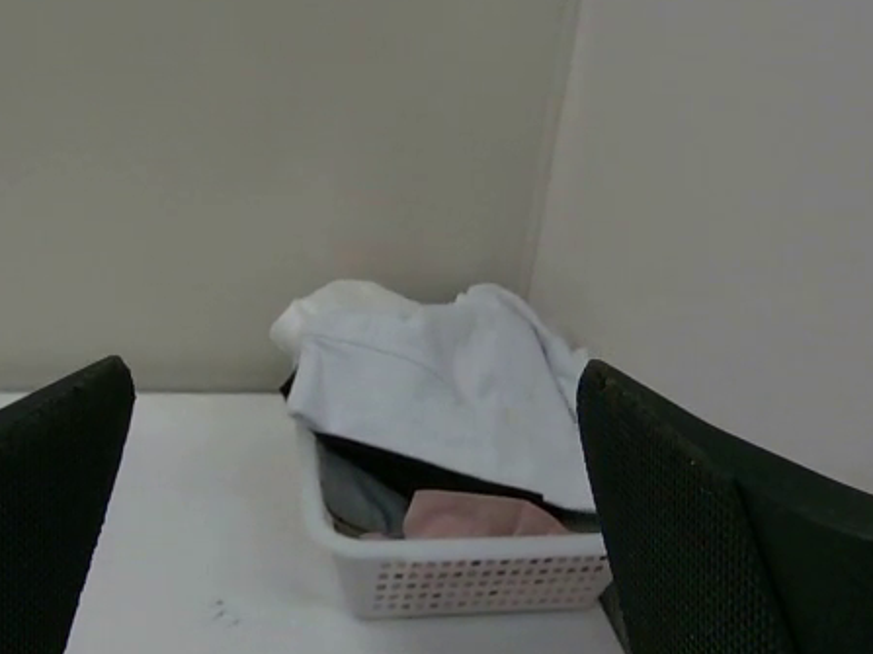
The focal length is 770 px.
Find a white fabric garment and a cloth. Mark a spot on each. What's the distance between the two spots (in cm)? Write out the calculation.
White fabric garment: at (463, 385), depth ≈ 59.2 cm
Cloth: at (440, 516), depth ≈ 52.5 cm
Offset in the image plane ≈ 8.4 cm
Depth offset = 59.2 − 52.5 = 6.7 cm
Straight-line distance = √(offset in the image plane² + depth offset²) = √(8.4² + 6.7²) = 10.7 cm
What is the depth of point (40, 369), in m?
0.822
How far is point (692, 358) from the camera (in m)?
0.545
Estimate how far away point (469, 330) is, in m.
0.641
